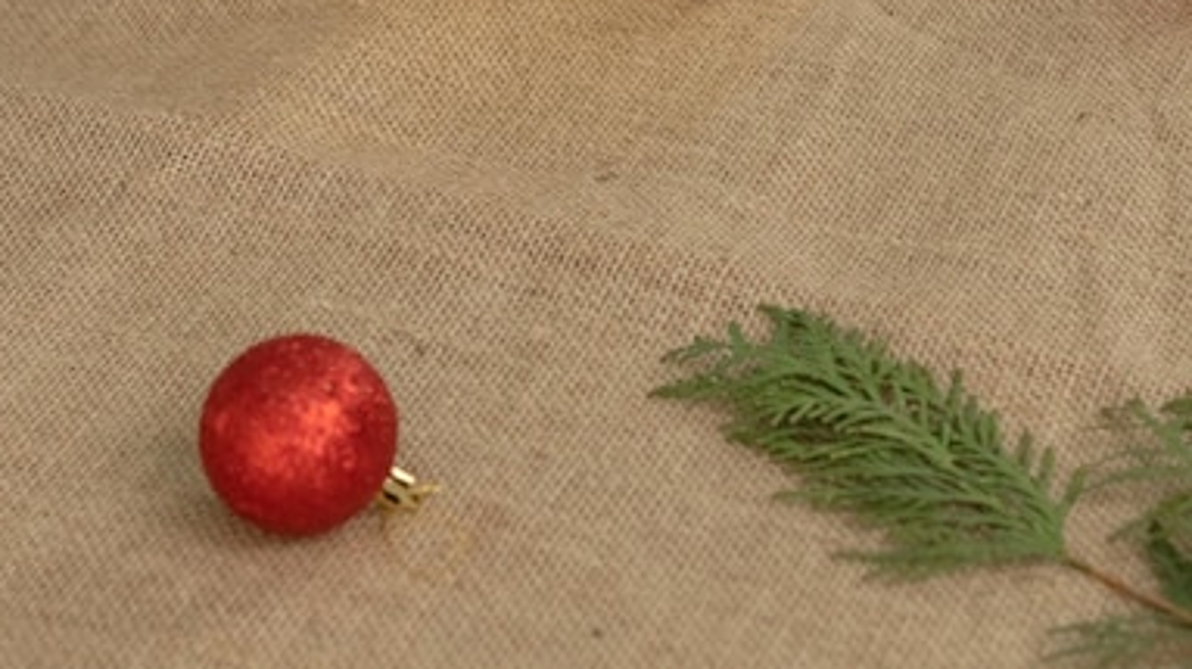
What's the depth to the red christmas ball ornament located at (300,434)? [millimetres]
Approx. 1028 mm

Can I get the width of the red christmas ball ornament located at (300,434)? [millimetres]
Approx. 58 mm

